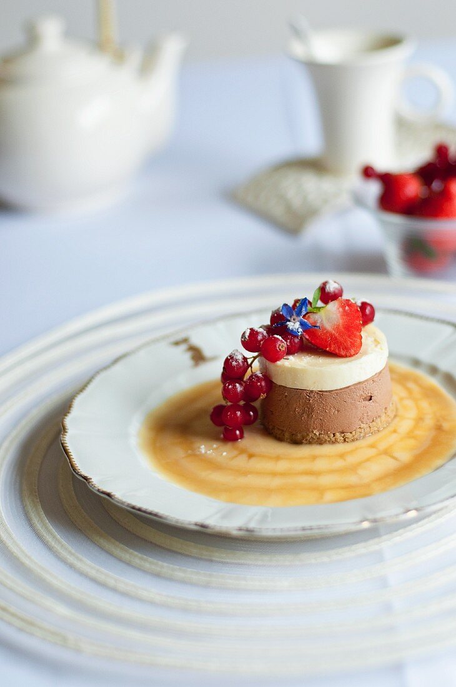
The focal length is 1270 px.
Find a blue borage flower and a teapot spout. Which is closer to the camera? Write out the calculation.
Blue borage flower: at (295, 318), depth ≈ 64.1 cm
Teapot spout: at (162, 85), depth ≈ 105.6 cm
Compare the depths: 64.1 < 105.6
Closer to the camera: blue borage flower
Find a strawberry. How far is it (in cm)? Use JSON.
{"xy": [337, 328], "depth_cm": 63.9}
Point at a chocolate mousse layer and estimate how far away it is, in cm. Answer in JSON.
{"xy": [330, 411], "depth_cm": 64.2}
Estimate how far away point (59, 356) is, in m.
0.762
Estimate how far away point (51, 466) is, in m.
0.643
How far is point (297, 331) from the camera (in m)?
0.638
